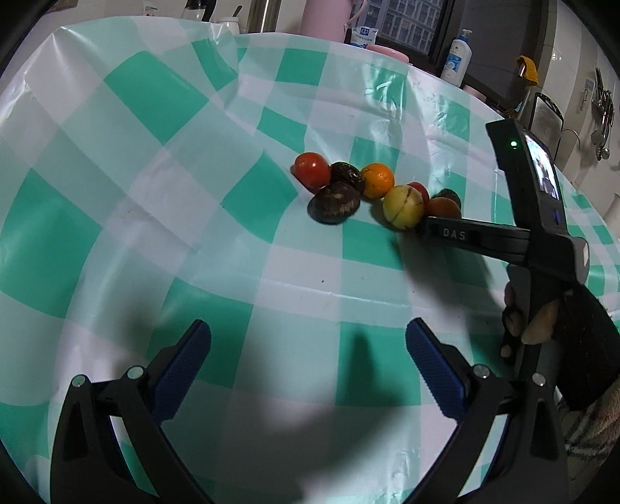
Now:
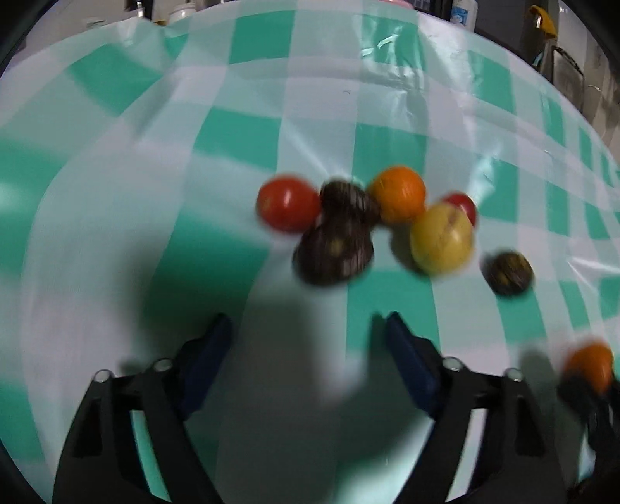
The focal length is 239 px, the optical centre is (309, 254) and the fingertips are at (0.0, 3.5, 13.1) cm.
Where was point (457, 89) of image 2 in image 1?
[425, 122]
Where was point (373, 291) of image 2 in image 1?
[359, 230]
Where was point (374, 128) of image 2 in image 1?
[365, 141]
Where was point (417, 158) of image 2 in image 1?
[391, 163]
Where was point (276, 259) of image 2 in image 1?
[299, 201]
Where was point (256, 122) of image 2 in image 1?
[291, 123]
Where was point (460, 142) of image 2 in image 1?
[423, 157]
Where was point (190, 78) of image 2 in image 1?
[248, 83]
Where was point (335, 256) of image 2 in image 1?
[337, 201]
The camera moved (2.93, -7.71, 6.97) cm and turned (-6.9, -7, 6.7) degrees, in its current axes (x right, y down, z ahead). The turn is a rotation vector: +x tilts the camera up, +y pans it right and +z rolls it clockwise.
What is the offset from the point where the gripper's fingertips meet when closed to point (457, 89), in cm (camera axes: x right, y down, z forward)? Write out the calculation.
Same point in image 1: (425, 122)
Lens distortion: too large to triangulate
Depth by eye ~ 13.9 cm
Right of the camera ~ 12.7 cm
Down from the camera ~ -14.3 cm
Offset = (right, down, depth) - fingertips = (12.7, -14.3, 13.9) - (0.0, 3.5, 13.1) = (12.7, -17.8, 0.8) cm
If I closed now, would that point be between the fingertips? no
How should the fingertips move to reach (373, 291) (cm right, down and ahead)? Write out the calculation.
Same point in image 1: (359, 230)
Lens distortion: small
With the camera's turn undone = (359, 230) rotated by (6.9, 7, -6.7) degrees = (387, 191)
Disparity in y = 191 - 291 = -100 px
Pixels from centre = 191 - 254 = -63 px
Depth = (focal length * move down - pixels from centre * move ahead) / disparity = (239 * (-7.71) - (-63) * 6.97) / (-100) = (-1842.69 - (-439.11)) / (-100) = -1403.58 / (-100) = 14.0 cm
Right of the camera ~ 3.9 cm
Down from the camera ~ 2.2 cm
Offset = (right, down, depth) - fingertips = (3.9, 2.2, 14.0) - (0.0, 3.5, 13.1) = (3.9, -1.3, 0.9) cm
If I closed now, would that point be between the fingertips? maybe
